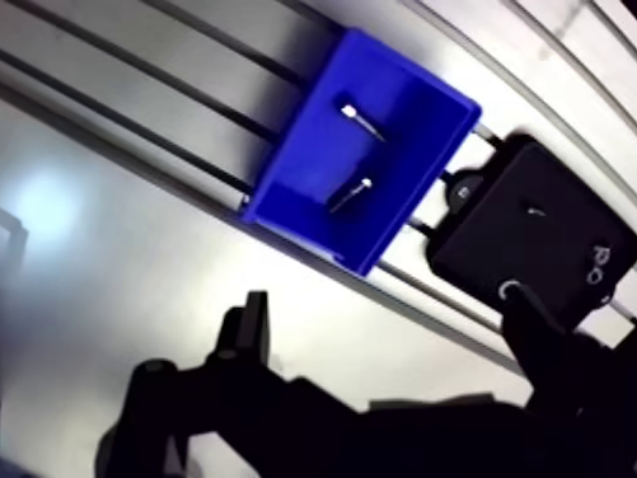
Operator: Compute the depth of pixel (548, 270) in camera coordinates. [centimetres] Just the number.
Robot: 44.6
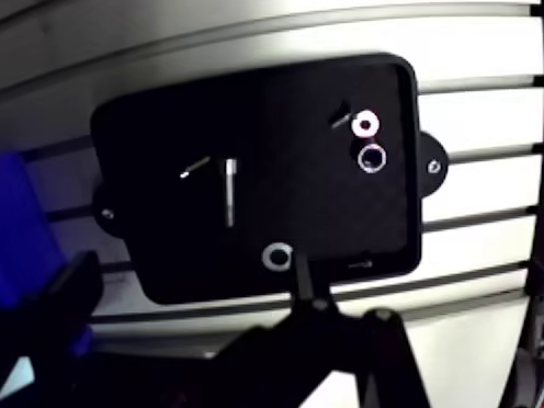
Operator: Compute the depth of pixel (25, 178) in camera coordinates. [centimetres] Just the number.
Robot: 27.1
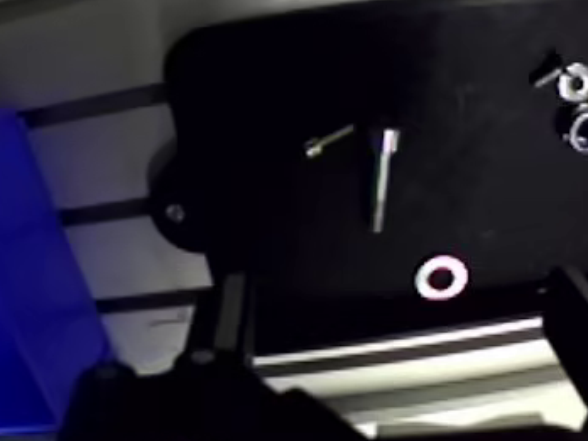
Operator: Compute the depth of pixel (98, 136) in camera coordinates. [centimetres] Just the number.
Robot: 27.4
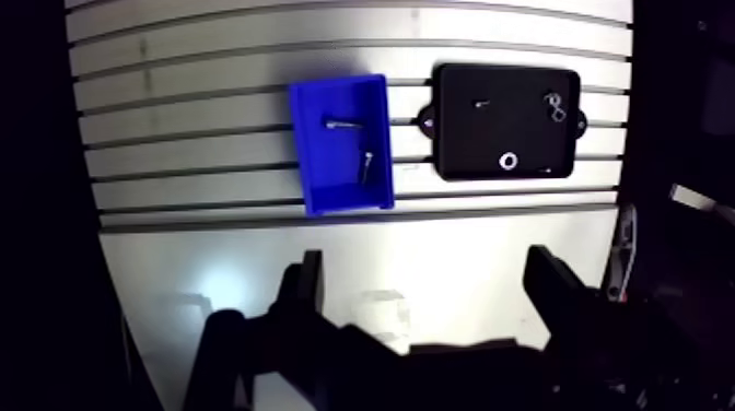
Operator: Compute the depth of pixel (322, 74) in camera coordinates. [centimetres] Just the number.
Robot: 49.1
